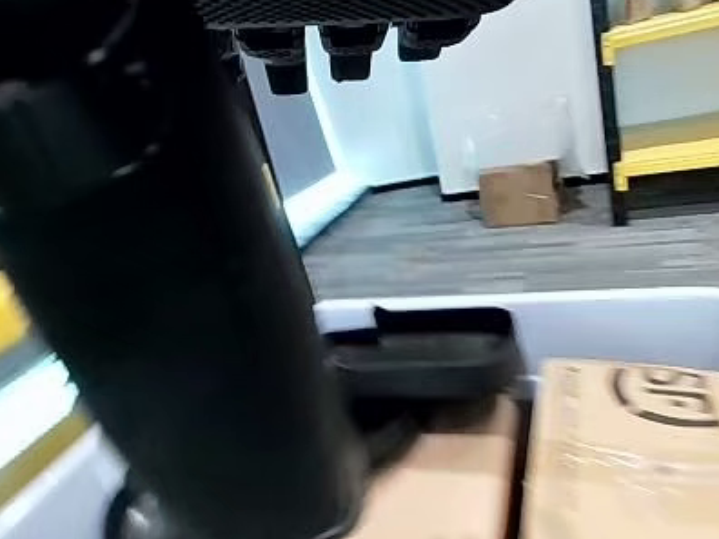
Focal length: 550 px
the spot at pixel [610, 380] camera range (cm) = 47
measured distance the spot at pixel [60, 98] to the spot at pixel [603, 71] (cm) = 178
deeper of the spot at pixel [394, 19] and the spot at pixel [618, 485] = spot at pixel [618, 485]
viewer distance to the spot at pixel [603, 71] (cm) = 159
line length the spot at pixel [610, 380] to the spot at pixel [48, 269] (cm) = 48
range to the spot at pixel [60, 98] (cm) = 5
